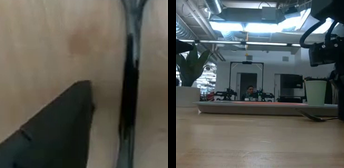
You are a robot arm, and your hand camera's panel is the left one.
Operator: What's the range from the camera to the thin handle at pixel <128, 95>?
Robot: 10.6 centimeters
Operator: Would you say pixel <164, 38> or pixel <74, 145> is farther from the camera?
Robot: Pixel <164, 38>
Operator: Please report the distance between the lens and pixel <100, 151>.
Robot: 11.0 centimeters
